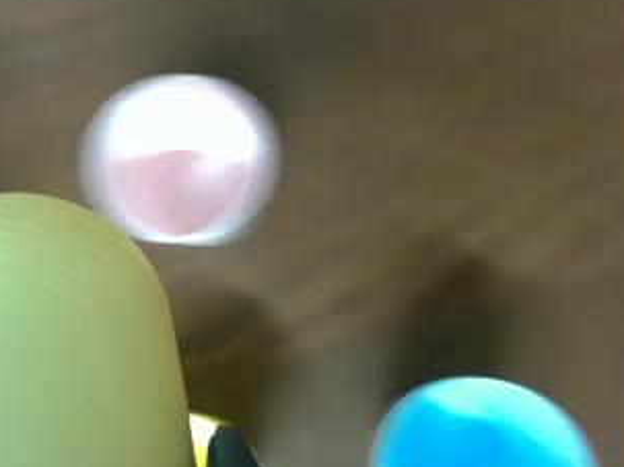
Measured from the camera, the closer of the spot at pixel [248, 332] and the spot at pixel [538, 443] is the spot at pixel [538, 443].
Between the spot at pixel [458, 309] and the spot at pixel [143, 217], the one that comes first in depth is the spot at pixel [143, 217].
The estimated distance from the spot at pixel [505, 25] to the spot at pixel [60, 140] is 25.6cm.
